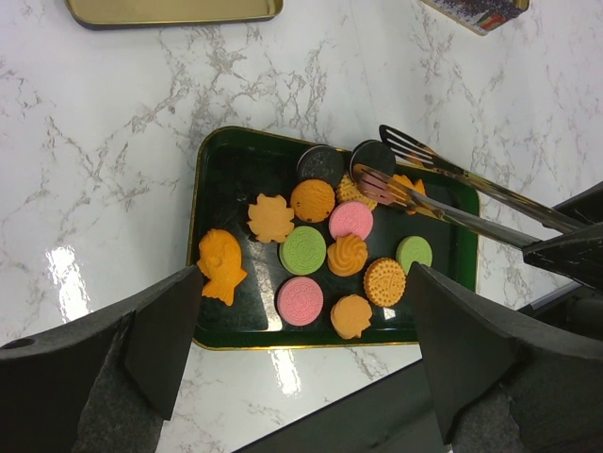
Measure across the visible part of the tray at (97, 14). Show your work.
True size ≈ 16.4 cm
Edge pixels: (72, 14), (277, 14)
Apparent size = 277 - 72 = 205 px
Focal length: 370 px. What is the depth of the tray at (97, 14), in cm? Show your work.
Distance from the camera = focal length × true size / apparent size = 370 × 16.4 / 205 = 29.6 cm
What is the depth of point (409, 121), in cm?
40.9
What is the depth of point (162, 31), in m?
0.303
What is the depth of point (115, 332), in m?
0.083
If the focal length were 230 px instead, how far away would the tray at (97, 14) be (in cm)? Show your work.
Distance from the camera = focal length × true size / apparent size = 230 × 16.4 / 205 = 18.4 cm
